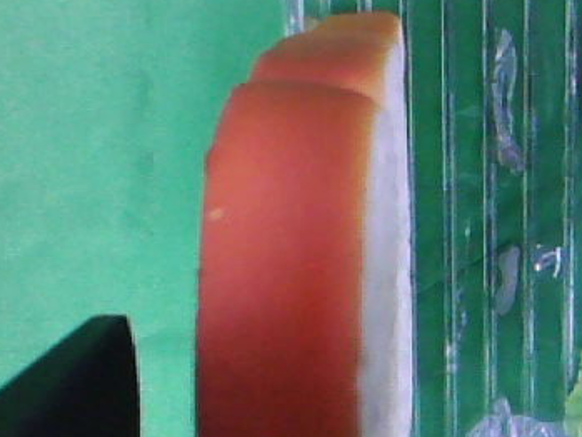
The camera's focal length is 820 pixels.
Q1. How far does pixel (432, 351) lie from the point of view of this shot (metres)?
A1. ~0.235 metres

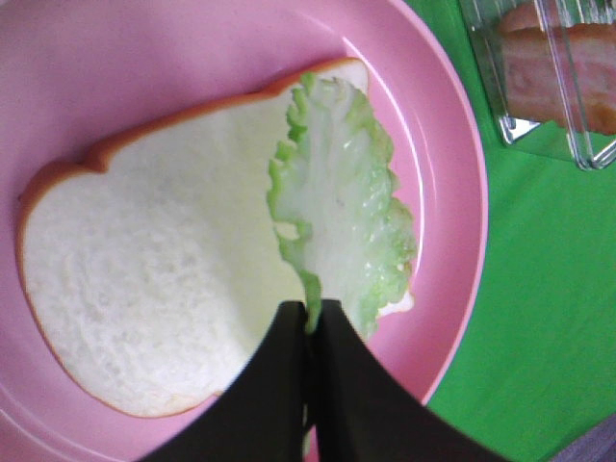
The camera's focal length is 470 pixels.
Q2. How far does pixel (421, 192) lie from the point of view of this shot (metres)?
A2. ~0.212 metres

